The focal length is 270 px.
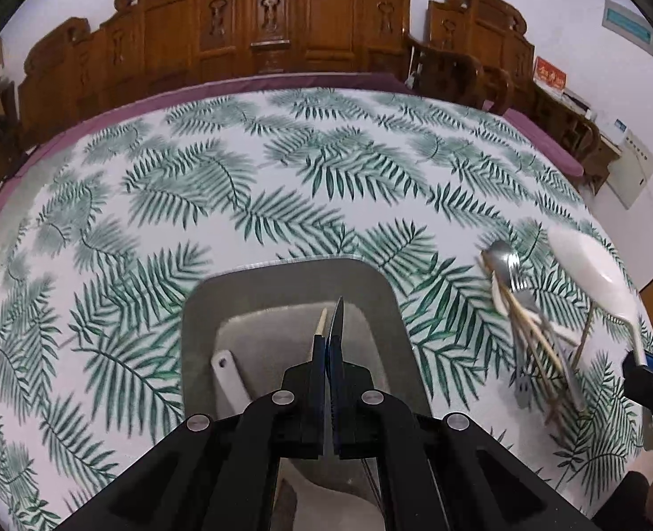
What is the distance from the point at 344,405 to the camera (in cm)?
7.7

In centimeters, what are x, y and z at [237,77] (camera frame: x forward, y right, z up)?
(89.1, -36.7, 78.3)

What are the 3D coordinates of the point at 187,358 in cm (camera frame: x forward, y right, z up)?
(12.9, -7.6, -5.0)

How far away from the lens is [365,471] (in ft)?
0.441

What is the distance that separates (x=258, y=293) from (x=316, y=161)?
0.679 ft

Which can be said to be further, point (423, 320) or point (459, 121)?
point (459, 121)

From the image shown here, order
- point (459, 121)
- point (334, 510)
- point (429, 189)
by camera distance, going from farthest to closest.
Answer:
point (459, 121) > point (429, 189) > point (334, 510)

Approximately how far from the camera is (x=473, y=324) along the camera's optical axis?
7.98 inches

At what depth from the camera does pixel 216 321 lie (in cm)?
17.4

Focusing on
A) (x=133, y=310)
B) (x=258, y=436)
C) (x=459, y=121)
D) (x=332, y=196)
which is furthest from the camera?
(x=459, y=121)

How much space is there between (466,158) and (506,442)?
38.7cm

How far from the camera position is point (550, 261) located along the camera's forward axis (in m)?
0.256

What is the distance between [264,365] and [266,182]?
0.198 m

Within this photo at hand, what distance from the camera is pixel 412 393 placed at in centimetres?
14.1

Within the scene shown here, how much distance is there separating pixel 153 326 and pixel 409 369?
0.624 ft

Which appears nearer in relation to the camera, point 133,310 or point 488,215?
point 133,310

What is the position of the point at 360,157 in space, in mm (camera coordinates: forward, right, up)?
(328, 43, 138)

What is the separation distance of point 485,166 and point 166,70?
1226 millimetres

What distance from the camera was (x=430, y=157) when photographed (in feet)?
1.157

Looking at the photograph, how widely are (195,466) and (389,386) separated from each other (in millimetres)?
147

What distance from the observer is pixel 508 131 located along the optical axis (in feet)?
1.651

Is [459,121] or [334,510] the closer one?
[334,510]

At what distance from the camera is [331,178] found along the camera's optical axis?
0.298 m
